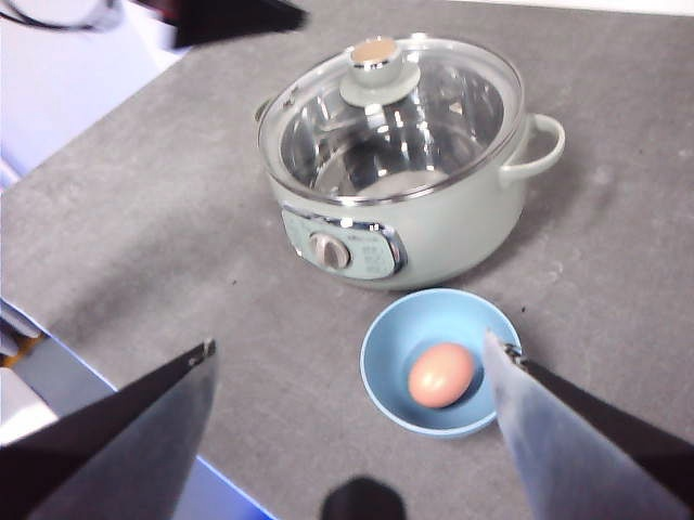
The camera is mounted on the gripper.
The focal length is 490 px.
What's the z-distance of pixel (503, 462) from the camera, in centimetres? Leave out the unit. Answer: 36.2
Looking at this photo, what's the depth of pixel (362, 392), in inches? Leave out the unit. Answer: 16.6
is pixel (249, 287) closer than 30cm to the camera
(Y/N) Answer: N.
